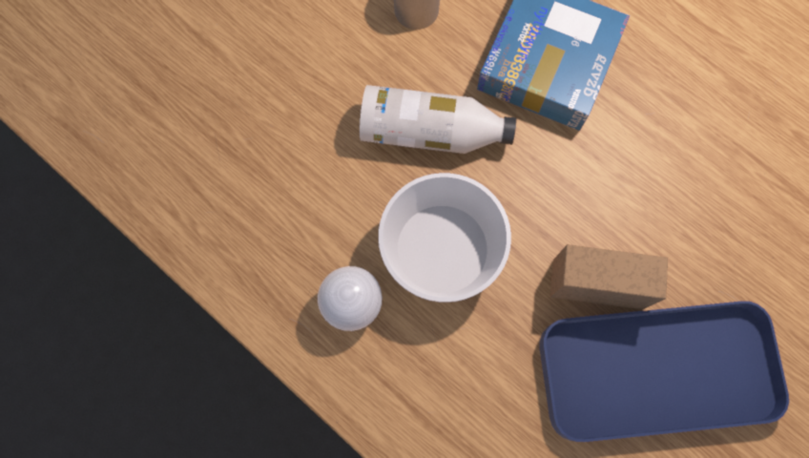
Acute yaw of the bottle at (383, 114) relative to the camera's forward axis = 81°
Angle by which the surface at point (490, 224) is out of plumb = 16°
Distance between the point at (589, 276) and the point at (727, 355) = 188 mm
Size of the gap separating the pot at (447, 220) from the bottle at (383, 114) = 44 mm
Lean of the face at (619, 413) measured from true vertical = 90°
